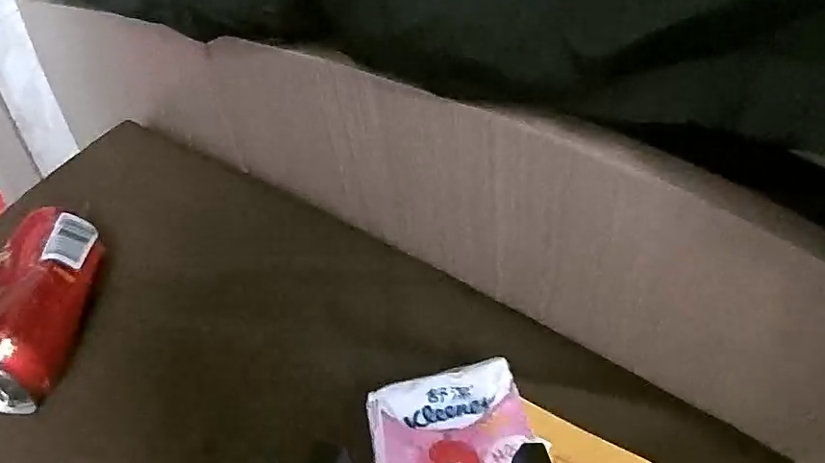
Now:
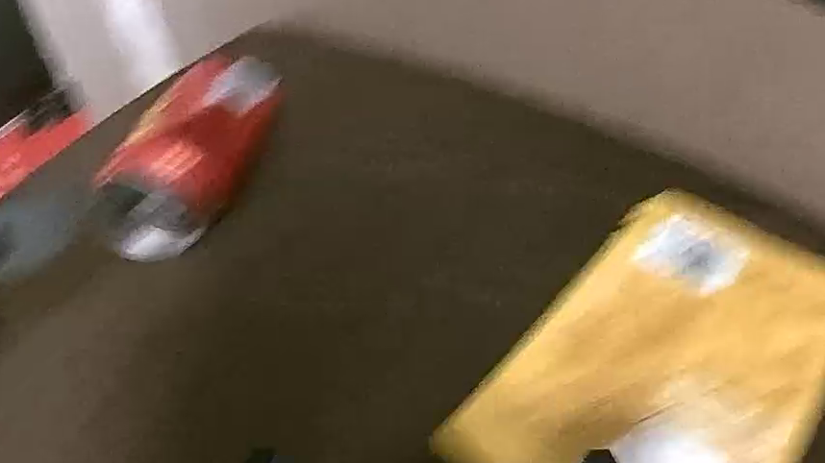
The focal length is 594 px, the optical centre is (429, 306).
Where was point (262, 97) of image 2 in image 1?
[84, 260]
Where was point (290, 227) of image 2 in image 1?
[118, 400]
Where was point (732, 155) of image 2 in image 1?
[566, 312]
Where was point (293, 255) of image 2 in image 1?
[118, 436]
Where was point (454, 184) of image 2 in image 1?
[266, 357]
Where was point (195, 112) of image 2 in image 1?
[25, 280]
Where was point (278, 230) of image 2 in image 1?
[107, 403]
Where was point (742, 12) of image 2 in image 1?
[566, 169]
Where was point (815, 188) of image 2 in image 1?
[657, 355]
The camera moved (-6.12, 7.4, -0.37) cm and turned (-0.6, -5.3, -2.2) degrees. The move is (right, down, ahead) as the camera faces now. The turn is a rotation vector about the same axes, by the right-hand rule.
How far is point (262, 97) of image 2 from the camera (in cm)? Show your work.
In image 1: (84, 260)
Lens distortion: too large to triangulate
Depth ~ 28.9 cm
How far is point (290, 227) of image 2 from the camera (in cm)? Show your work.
In image 1: (118, 400)
Lens distortion: too large to triangulate
Depth ~ 27.0 cm
